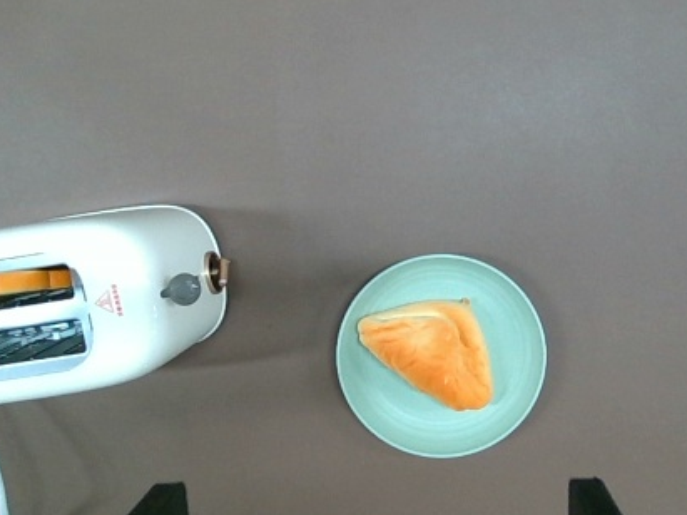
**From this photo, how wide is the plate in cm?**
Around 20.1cm

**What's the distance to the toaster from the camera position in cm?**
Around 47.0cm

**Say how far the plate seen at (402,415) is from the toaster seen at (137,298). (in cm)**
Around 27.9cm

